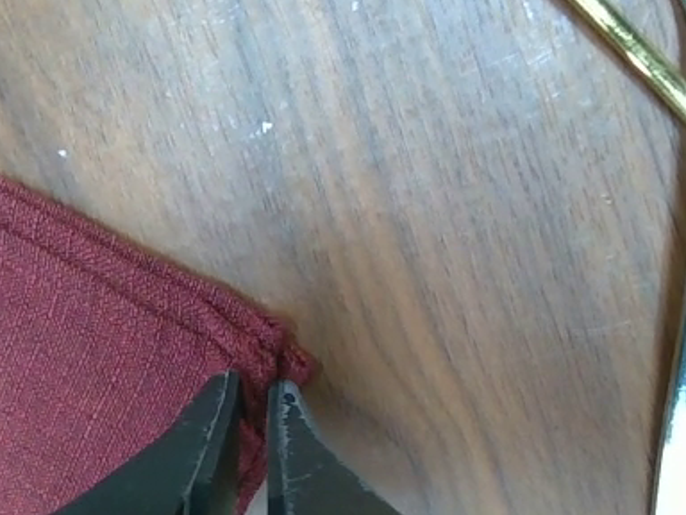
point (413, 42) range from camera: 14.5 cm.
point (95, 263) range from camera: 15.4 cm.
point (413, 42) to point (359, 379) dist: 7.3 cm.
